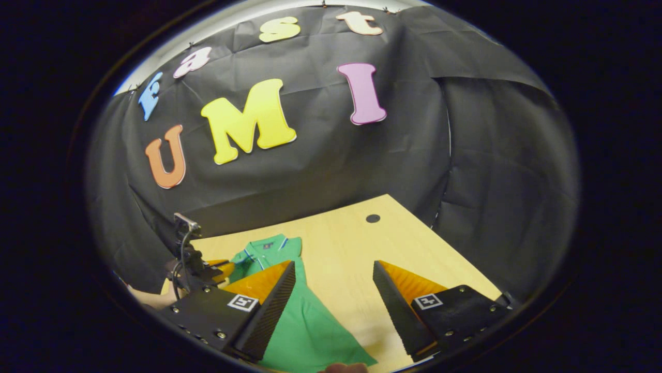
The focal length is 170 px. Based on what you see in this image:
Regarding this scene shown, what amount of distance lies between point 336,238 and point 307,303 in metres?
0.271

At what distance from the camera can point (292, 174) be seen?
24.01 inches

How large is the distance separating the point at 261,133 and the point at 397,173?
58.8 centimetres

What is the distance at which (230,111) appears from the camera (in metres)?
0.476

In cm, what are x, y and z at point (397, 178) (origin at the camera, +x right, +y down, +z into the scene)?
(29.8, -6.3, 69.6)

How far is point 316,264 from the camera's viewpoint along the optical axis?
436 millimetres

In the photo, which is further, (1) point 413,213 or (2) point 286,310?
(1) point 413,213

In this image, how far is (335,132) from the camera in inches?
22.60

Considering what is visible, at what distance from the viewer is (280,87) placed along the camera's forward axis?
482 mm

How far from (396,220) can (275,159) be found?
1.666 feet

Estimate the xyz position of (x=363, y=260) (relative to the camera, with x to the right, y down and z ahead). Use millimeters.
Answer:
(89, 219, 417)

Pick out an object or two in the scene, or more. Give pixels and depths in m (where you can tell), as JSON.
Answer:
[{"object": "shirt", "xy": [305, 332]}, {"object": "bare forearm", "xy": [148, 300]}, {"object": "table", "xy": [357, 243], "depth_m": 0.487}]

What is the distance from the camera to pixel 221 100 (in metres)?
0.449

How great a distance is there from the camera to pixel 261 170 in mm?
583

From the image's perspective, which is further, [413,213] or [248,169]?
[413,213]

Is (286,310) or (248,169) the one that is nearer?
(286,310)

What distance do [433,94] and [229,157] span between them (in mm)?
945

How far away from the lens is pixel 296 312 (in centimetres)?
28.2
